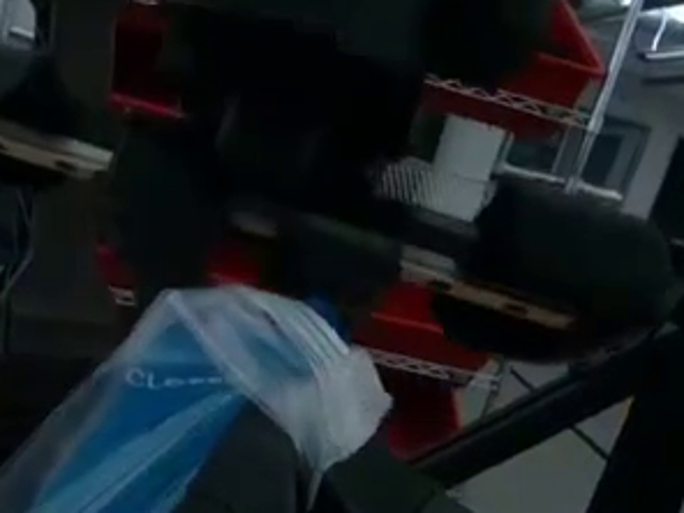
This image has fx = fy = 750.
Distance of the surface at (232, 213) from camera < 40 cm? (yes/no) Yes.
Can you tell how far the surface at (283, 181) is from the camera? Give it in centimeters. Approximately 18.9 cm.
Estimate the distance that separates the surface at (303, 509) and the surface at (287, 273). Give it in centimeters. Approximately 11.5 cm.
